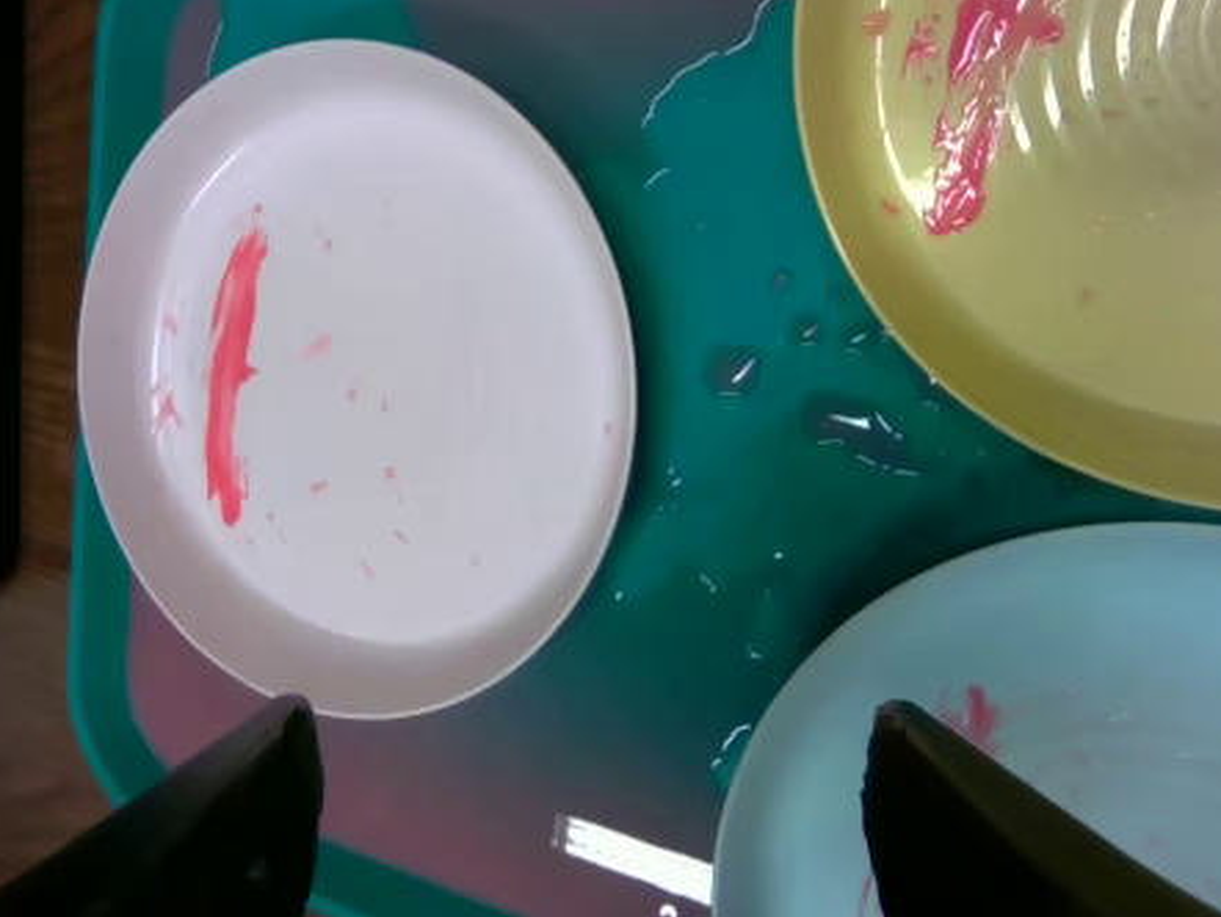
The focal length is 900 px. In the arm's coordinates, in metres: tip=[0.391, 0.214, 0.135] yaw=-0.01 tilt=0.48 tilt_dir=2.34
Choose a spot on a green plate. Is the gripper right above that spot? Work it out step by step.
Green plate: at (1178, 203)
Spot straight below the gripper: (782, 513)
Error right in the picture ≈ 0.079 m
Error up in the picture ≈ 0.072 m
Picture right, in the arm's axes = (cos(yaw), sin(yaw)) = (cos(-0.01), sin(-0.01)) = (1.000, -0.010)
Picture up, in the arm's axes = (-sin(yaw), cos(yaw)) = (0.010, 1.000)
Move = error right * picture right + error up * picture up = 0.079 * (1.000, -0.010) + 0.072 * (0.010, 1.000) = (0.080, 0.071) m
Goal = tip + move = (0.391, 0.214) + (0.080, 0.071) = (0.471, 0.285) m
Length of the move = sqrt(0.080^2 + 0.071^2) = 0.107 m
Lined up (within 0.02 m)? 0.107 >= 0.02, so no
